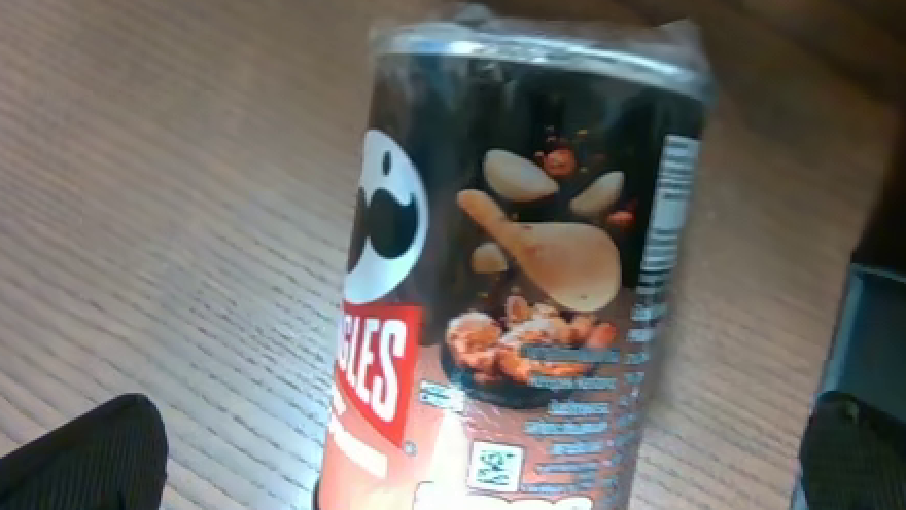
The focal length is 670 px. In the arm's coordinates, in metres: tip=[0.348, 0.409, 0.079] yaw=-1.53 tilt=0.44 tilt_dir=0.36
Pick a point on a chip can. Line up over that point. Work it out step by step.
Chip can: pixel (511, 307)
Spot straight below the gripper: (489, 405)
Gap right in the picture: about 0.004 m
Gap up in the picture: about 0.017 m
Picture right, in the arm's axes = (cos(yaw), sin(yaw)) = (cos(-1.53), sin(-1.53)) = (0.041, -0.999)
Picture up, in the arm's axes = (-sin(yaw), cos(yaw)) = (0.999, 0.041)
Move = gap right * picture right + gap up * picture up = 0.004 * (0.041, -0.999) + 0.017 * (0.999, 0.041) = (0.017, -0.003) m
Goal = tip + move = (0.348, 0.409) + (0.017, -0.003) = (0.365, 0.406) m
Distance to move = sqrt(0.017^2 + (-0.003)^2) = 0.017 m
Lined up before moving (within 0.02 m)? 0.017 < 0.02, so yes
